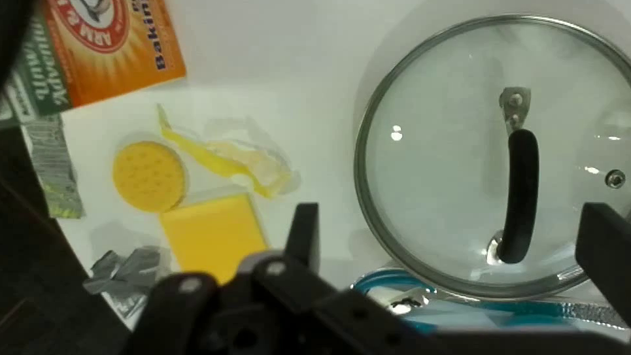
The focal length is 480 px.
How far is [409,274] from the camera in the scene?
0.998 feet

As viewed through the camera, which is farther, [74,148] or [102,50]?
[74,148]

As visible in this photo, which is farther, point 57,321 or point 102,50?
point 57,321

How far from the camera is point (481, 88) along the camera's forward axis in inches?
10.28

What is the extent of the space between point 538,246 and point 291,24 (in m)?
0.197

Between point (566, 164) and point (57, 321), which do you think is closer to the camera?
point (566, 164)

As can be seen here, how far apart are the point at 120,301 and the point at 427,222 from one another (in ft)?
0.722

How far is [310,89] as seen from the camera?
284 mm

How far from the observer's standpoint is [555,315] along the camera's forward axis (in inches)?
11.24

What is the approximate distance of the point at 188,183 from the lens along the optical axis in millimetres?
323

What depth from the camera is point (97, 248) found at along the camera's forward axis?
35.7cm

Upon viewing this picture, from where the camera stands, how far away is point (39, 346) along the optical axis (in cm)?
144.1

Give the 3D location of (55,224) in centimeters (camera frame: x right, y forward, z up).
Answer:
(-66.0, 129.2, -11.9)

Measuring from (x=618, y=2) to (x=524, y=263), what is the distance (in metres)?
0.156

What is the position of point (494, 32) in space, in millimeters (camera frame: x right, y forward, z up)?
(97, 250, 79)

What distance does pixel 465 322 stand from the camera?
0.304 meters

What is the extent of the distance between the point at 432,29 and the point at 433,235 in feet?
0.411
